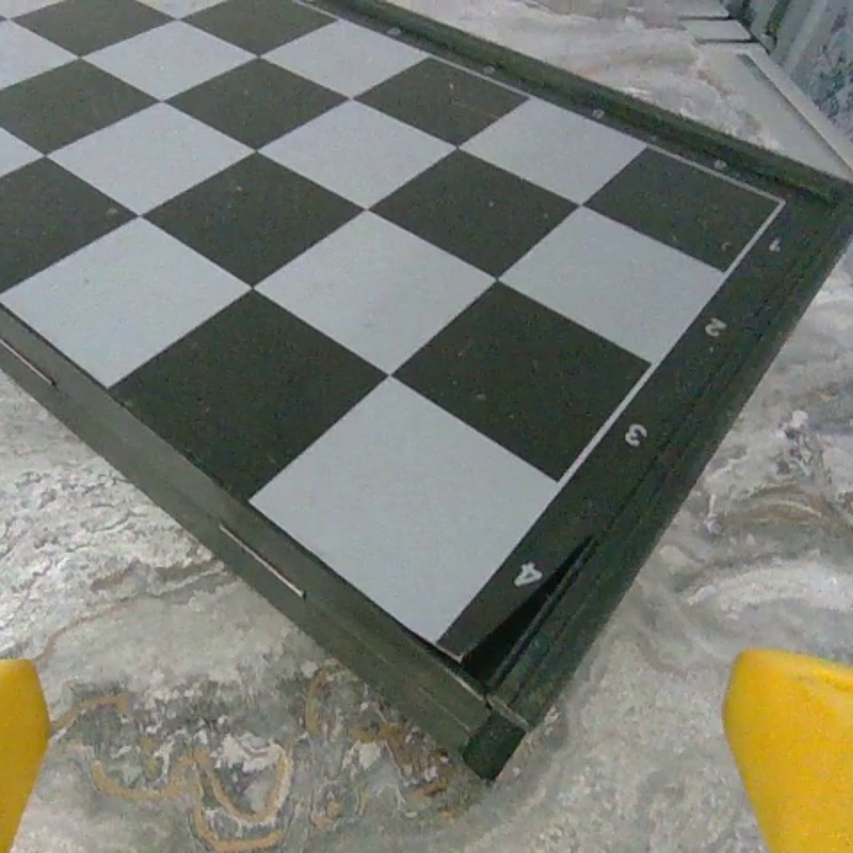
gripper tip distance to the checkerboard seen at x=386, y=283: 4 inches
